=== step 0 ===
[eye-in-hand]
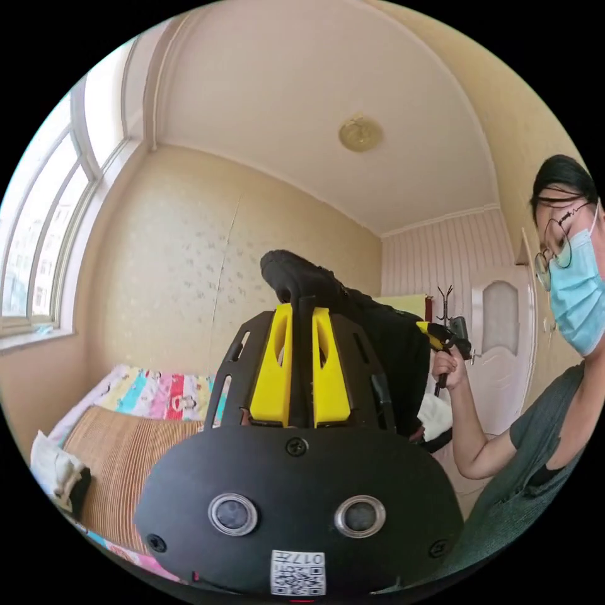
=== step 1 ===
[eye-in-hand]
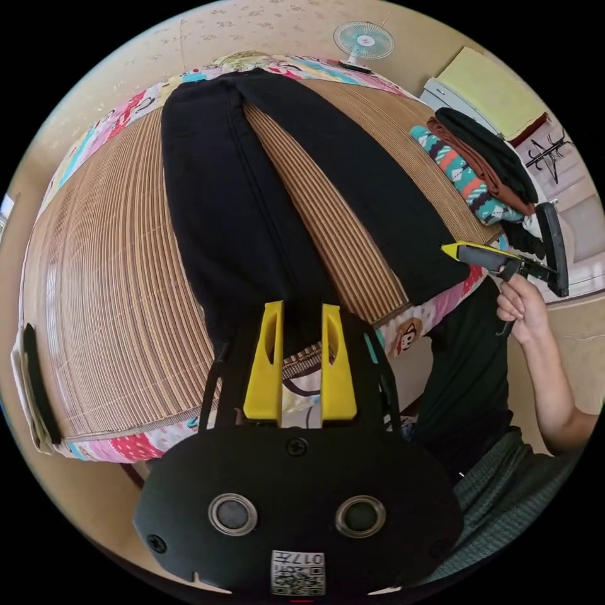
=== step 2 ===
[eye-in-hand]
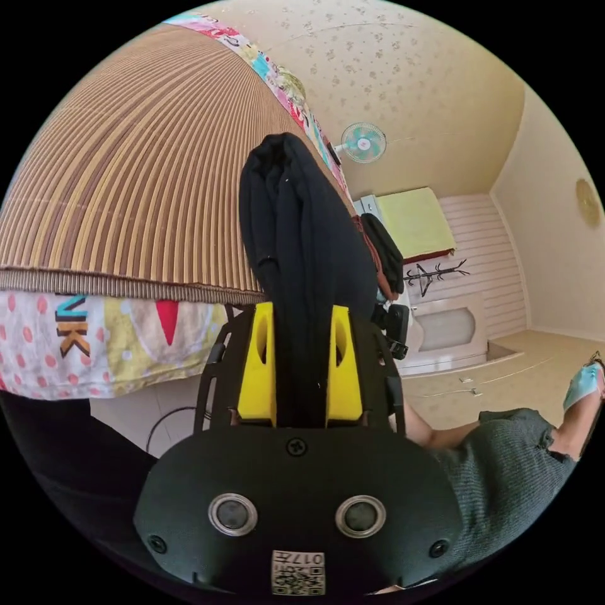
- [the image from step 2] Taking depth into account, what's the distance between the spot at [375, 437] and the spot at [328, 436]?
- 1.6 cm
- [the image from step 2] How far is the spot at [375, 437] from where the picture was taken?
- 4.7 cm
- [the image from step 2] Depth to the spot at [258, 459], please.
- 4.2 cm
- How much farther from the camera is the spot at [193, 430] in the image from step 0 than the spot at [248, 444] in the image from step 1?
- 85.8 cm
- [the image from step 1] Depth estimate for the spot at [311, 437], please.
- 4.8 cm
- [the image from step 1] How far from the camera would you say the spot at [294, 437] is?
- 4.8 cm
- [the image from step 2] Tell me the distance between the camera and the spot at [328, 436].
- 4.8 cm
